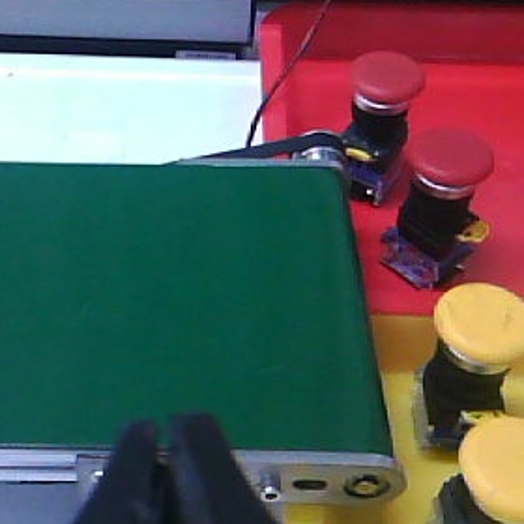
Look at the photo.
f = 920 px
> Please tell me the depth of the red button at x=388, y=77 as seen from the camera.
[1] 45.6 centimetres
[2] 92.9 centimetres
[1] 45.6 centimetres
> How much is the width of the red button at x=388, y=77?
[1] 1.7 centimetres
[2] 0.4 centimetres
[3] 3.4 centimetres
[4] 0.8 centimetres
[3] 3.4 centimetres
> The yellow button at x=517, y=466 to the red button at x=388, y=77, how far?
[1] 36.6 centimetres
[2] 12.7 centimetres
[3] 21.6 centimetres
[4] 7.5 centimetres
[3] 21.6 centimetres
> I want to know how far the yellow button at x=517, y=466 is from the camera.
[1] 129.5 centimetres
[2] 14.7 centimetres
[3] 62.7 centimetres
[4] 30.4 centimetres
[4] 30.4 centimetres
